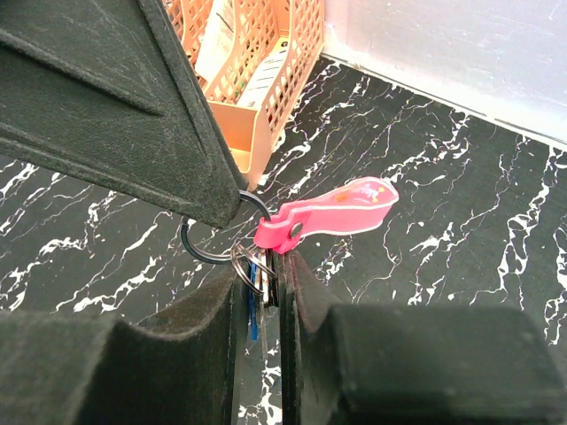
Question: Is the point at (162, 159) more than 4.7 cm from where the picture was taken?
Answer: Yes

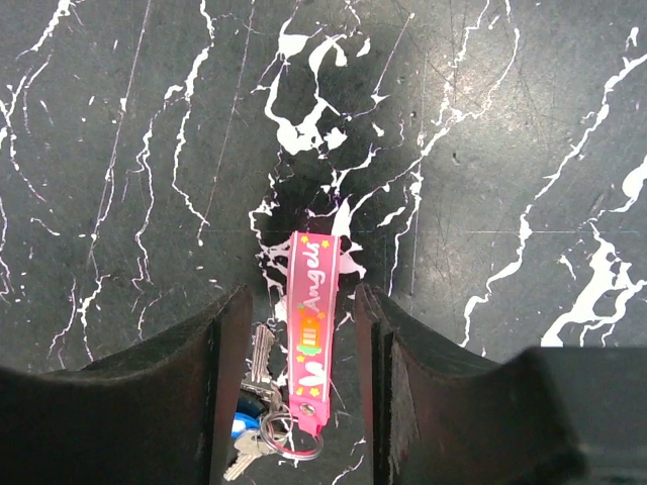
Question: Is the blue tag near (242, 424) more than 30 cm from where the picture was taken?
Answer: No

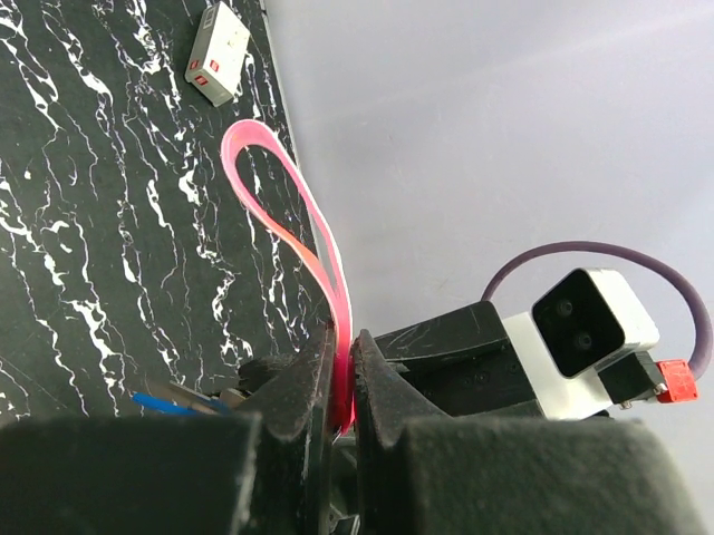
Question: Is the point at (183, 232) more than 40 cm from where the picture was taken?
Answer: Yes

